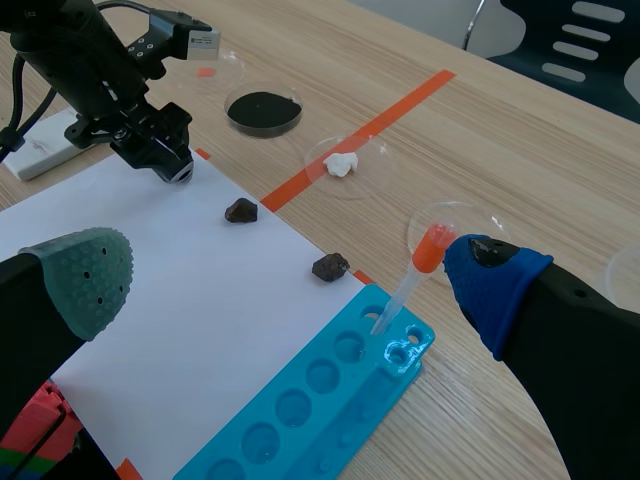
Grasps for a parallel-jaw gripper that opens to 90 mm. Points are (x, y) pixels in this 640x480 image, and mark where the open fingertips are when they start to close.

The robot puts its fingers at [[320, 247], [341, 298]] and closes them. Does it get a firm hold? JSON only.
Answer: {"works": true}

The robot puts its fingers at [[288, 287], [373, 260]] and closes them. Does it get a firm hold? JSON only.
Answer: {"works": true}

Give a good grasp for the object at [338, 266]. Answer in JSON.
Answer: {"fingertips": [[322, 253], [339, 290]]}

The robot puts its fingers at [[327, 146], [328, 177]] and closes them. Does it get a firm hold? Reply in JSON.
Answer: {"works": false, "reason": "slips"}

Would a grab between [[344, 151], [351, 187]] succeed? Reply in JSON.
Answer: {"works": true}

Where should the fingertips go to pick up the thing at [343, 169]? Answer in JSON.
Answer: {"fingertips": [[307, 177], [375, 157]]}

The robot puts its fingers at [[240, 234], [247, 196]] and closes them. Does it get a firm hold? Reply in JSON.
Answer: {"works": true}

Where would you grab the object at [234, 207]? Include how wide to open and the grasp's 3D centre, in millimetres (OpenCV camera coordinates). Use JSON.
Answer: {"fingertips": [[240, 237], [244, 192]], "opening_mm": 52, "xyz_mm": [-77, -22, 357]}

